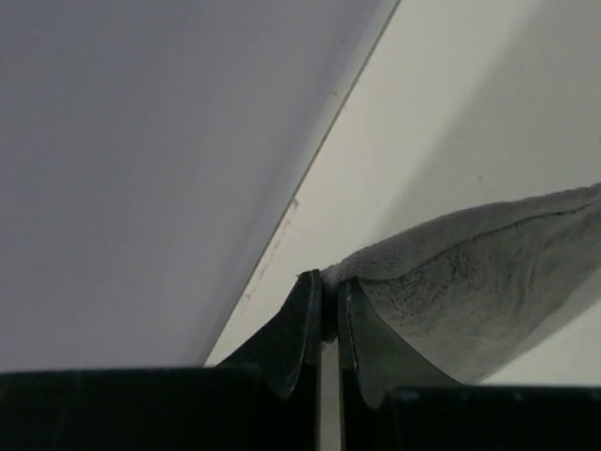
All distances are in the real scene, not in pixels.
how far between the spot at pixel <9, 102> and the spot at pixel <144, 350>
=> 608 millimetres
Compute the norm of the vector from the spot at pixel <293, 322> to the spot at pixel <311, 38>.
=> 496 millimetres
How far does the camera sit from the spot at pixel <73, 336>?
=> 747 millimetres
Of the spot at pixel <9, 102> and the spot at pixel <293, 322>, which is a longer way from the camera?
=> the spot at pixel <9, 102>
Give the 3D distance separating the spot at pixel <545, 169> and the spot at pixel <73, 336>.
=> 674 millimetres
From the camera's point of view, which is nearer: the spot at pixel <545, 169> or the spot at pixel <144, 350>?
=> the spot at pixel <545, 169>
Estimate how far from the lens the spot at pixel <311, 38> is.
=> 538 millimetres
